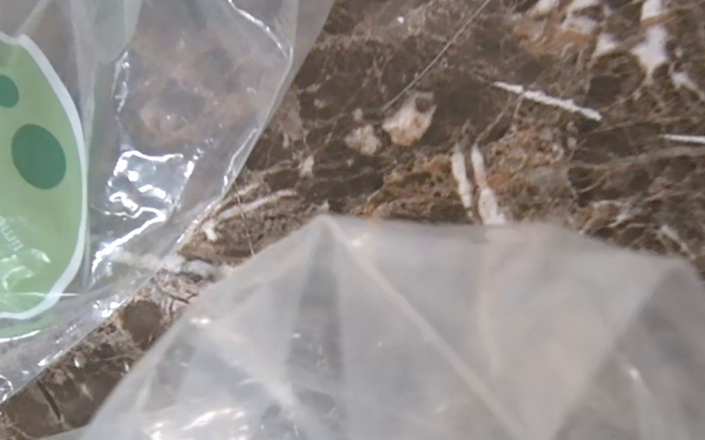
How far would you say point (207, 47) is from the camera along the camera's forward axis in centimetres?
19.0

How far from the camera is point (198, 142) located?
7.32 inches

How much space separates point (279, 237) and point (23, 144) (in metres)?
0.078

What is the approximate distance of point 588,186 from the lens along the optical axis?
143 millimetres

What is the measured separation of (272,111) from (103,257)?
7.9 centimetres

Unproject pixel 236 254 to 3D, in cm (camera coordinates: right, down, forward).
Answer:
(-3.8, 1.2, 17.5)

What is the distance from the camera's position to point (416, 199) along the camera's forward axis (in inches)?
6.23

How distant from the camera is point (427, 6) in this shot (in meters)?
0.166

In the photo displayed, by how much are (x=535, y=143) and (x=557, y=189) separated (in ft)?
0.046

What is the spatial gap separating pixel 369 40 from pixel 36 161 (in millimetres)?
105

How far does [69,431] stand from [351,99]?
0.148 m

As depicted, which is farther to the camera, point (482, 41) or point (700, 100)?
point (482, 41)

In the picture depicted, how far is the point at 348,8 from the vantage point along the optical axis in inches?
6.89

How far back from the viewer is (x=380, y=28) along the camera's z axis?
0.170 m

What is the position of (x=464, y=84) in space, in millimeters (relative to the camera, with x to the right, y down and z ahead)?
(33, -35, 159)

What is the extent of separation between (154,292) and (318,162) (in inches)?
2.82

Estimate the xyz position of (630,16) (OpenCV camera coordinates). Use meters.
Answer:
(0.075, -0.050, 0.147)

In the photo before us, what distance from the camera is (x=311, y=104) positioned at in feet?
0.572

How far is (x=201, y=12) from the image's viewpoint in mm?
192
